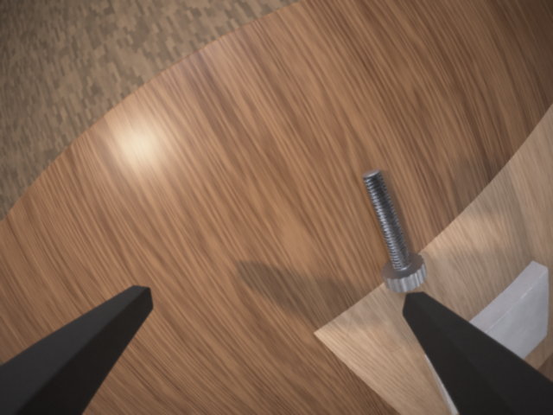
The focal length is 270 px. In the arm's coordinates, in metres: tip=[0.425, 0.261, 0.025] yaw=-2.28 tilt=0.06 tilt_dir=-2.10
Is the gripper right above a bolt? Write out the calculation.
Bolt: at (402, 266)
Going straight down, the gripper lands at: (273, 251)
Offset right in the image: about 0.078 m
Offset up in the image: about -0.005 m
Image right, in the arm's axes = (cos(yaw), sin(yaw)) = (cos(-2.28), sin(-2.28)) = (-0.651, -0.759)
Image up, in the arm's axes = (-sin(yaw), cos(yaw)) = (0.759, -0.651)
Move = offset right * image right + offset up * image up = 0.078 * (-0.651, -0.759) + (-0.005) * (0.759, -0.651) = (-0.055, -0.056) m
New position = tip + move = (0.425, 0.261) + (-0.055, -0.056) = (0.370, 0.205) m
Distance to move = sqrt((-0.055)^2 + (-0.056)^2) = 0.078 m
Lined up (within 0.02 m)? 0.078 >= 0.02, so no
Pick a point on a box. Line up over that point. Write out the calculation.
Box: at (513, 317)
Going straight down, the gripper lands at: (273, 251)
Offset right in the image: about 0.212 m
Offset up in the image: about -0.064 m
Image right, in the arm's axes = (cos(yaw), sin(yaw)) = (cos(-2.28), sin(-2.28)) = (-0.651, -0.759)
Image up, in the arm's axes = (-sin(yaw), cos(yaw)) = (0.759, -0.651)
Move = offset right * image right + offset up * image up = 0.212 * (-0.651, -0.759) + (-0.064) * (0.759, -0.651) = (-0.187, -0.119) m
New position = tip + move = (0.425, 0.261) + (-0.187, -0.119) = (0.238, 0.142) m
Distance to move = sqrt((-0.187)^2 + (-0.119)^2) = 0.222 m
Lined up already (within 0.02 m)? 0.222 >= 0.02, so no
